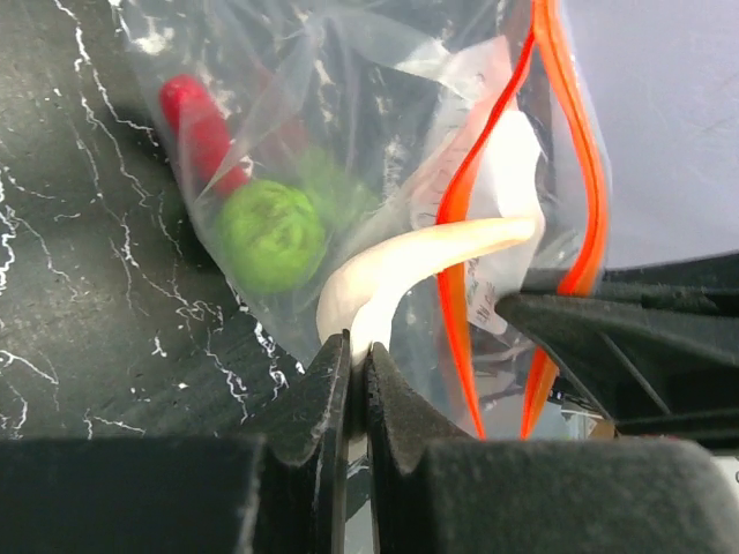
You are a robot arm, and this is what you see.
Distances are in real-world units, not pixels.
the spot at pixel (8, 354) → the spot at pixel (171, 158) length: 14.9cm
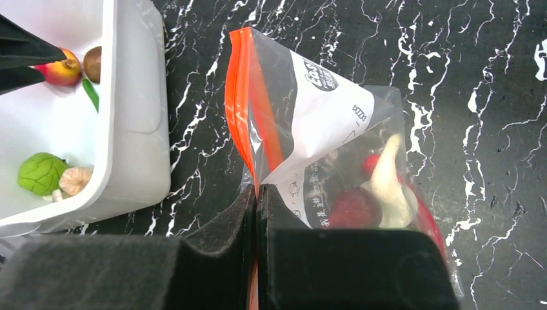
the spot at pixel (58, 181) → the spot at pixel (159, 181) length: 20.6cm
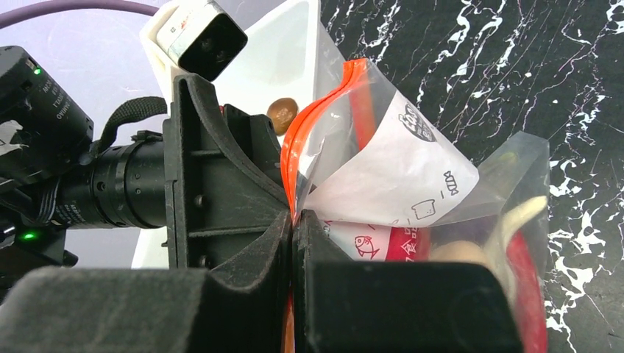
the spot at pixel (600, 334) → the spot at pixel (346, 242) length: 27.2cm
